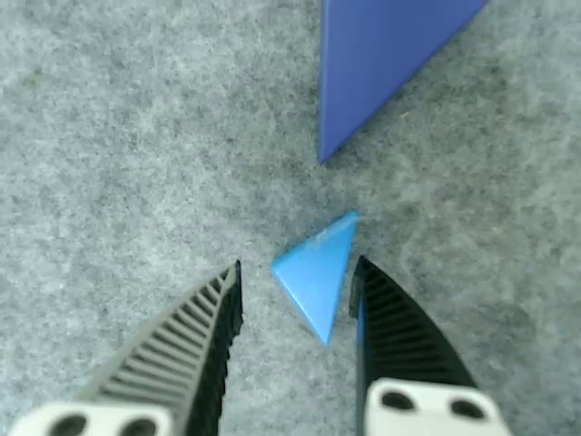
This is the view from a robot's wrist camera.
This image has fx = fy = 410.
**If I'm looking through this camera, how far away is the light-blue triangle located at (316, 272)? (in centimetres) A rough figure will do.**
around 14cm

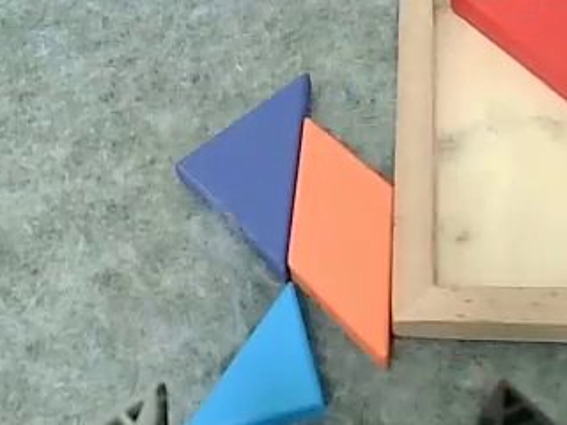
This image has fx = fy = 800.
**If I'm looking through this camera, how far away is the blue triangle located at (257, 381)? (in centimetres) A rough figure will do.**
around 18cm

